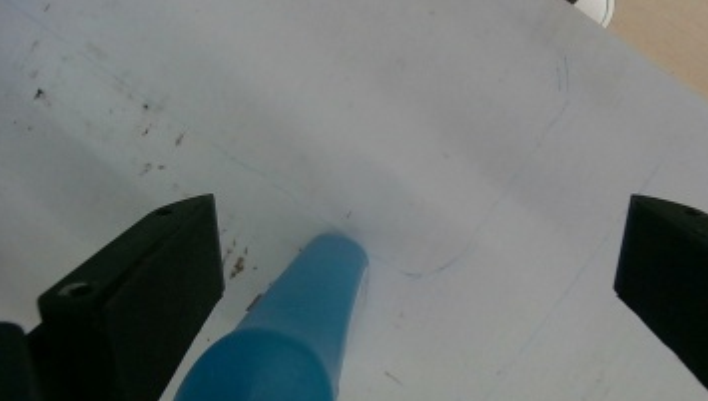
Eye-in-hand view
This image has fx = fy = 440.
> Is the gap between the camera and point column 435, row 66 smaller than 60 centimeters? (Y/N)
Y
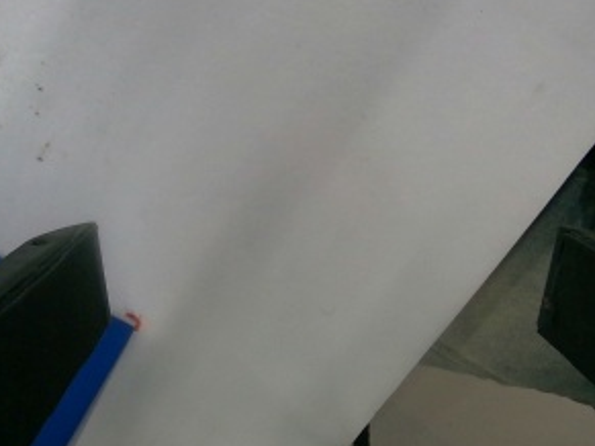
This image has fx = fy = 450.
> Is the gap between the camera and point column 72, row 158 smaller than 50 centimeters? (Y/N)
Y
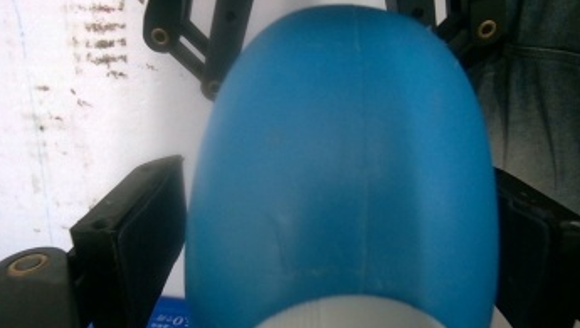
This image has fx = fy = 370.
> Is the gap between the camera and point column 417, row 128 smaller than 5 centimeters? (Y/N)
N
